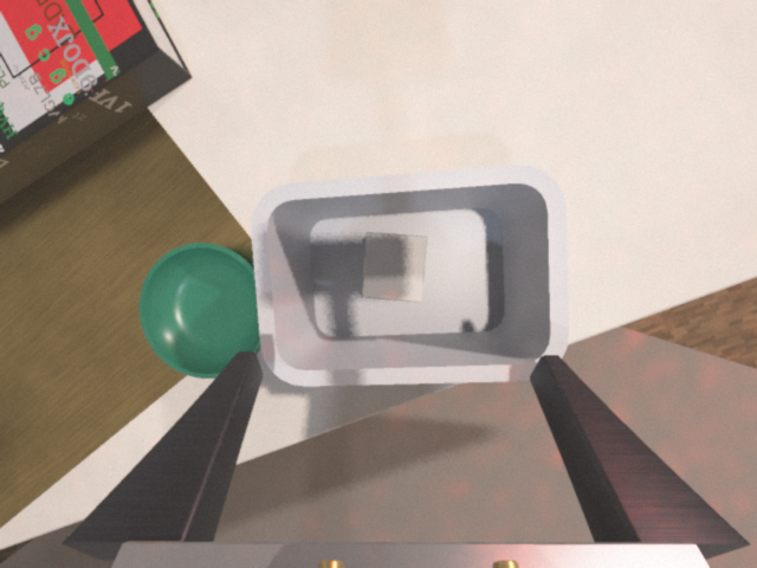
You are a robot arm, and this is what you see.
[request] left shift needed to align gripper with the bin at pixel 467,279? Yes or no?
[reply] No
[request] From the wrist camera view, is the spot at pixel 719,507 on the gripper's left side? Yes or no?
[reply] No
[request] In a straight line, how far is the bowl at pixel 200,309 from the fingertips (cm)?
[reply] About 15.4 cm
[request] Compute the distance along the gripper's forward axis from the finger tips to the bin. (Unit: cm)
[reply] About 8.1 cm
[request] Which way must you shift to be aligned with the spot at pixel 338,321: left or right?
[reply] Left
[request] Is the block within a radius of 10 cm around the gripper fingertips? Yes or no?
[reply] Yes
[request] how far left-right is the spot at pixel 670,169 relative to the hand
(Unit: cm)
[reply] 15.9 cm to the right
